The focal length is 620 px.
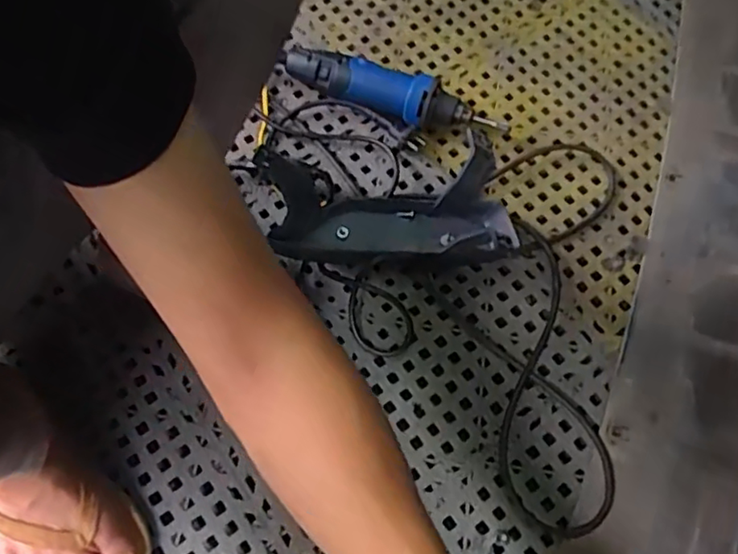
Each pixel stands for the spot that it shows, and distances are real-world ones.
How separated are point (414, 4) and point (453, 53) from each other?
9.8 cm

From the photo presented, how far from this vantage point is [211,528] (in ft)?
1.943

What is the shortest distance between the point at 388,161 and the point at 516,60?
0.231 meters

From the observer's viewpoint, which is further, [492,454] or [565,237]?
[565,237]

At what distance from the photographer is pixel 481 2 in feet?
2.775

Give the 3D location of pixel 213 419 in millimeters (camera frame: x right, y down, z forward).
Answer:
(-159, 146, 634)

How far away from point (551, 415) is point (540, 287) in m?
0.143

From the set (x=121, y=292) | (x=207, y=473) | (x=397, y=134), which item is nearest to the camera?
(x=207, y=473)

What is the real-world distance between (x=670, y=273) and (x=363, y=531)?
0.509 meters

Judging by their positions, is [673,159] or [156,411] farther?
[673,159]

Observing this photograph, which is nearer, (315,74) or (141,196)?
(141,196)

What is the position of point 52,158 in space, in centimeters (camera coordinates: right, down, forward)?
(-13.1, -4.9, 25.5)

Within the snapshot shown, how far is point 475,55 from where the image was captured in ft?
2.687

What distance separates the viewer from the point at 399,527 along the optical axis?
0.351m

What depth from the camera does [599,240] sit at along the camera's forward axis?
714 mm

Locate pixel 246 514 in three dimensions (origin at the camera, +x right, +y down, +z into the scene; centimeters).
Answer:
(-11.8, 23.0, 59.7)

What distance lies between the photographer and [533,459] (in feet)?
2.036

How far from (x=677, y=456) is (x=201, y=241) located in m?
0.548

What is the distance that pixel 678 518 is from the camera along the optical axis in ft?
1.952

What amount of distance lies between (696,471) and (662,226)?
0.895 feet

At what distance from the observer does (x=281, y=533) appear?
590 millimetres

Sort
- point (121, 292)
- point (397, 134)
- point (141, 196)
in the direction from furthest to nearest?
1. point (397, 134)
2. point (121, 292)
3. point (141, 196)

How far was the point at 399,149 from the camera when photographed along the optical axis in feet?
2.456
